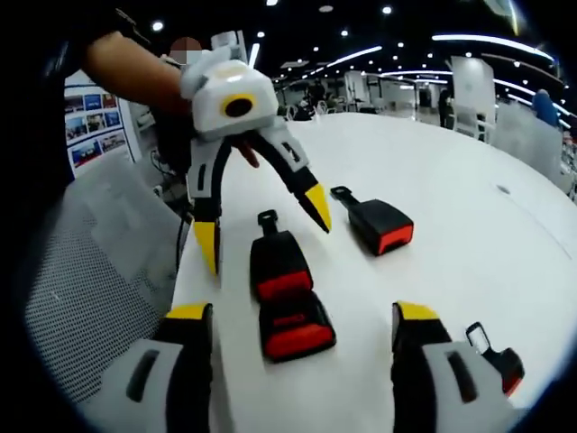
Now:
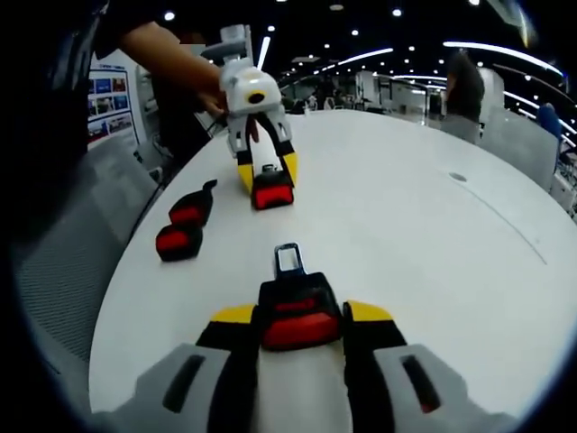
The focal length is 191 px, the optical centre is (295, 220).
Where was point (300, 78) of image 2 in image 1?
[289, 83]
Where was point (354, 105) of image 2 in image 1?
[347, 107]
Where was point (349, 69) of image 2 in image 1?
[337, 71]
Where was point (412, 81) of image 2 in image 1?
[400, 77]
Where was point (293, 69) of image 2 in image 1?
[282, 75]
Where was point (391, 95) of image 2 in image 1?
[381, 93]
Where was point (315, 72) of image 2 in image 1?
[304, 76]
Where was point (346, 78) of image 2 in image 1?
[335, 79]
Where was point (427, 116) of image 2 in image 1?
[418, 111]
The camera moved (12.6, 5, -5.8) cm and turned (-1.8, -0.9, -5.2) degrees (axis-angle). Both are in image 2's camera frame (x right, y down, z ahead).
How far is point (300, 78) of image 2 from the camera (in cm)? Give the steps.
In image 1: (289, 83)
Lens distortion: too large to triangulate
Depth by eye ≈ 480.2 cm
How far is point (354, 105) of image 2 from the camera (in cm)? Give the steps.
In image 1: (347, 107)
Lens distortion: too large to triangulate
Depth by eye ≈ 433.4 cm
